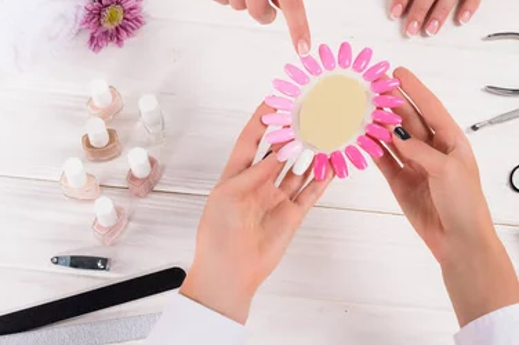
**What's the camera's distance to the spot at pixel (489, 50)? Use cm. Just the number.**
119

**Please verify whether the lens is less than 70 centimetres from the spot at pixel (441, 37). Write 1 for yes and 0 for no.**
0

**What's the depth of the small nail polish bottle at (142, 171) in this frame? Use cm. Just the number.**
112

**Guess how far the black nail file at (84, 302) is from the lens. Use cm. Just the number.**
110

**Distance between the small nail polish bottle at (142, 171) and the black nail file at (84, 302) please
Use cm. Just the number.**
12

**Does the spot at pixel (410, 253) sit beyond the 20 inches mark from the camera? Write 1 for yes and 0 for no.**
1

